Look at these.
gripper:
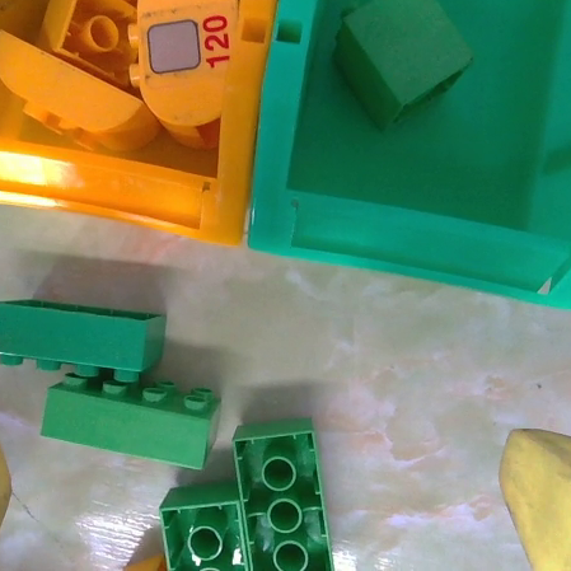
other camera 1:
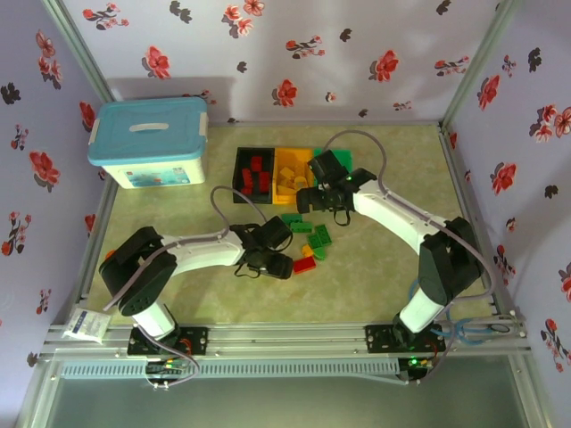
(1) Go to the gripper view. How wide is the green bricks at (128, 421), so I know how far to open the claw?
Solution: approximately 29 mm
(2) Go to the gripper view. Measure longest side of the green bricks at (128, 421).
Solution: approximately 66 mm
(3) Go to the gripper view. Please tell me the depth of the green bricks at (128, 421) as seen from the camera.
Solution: approximately 184 mm
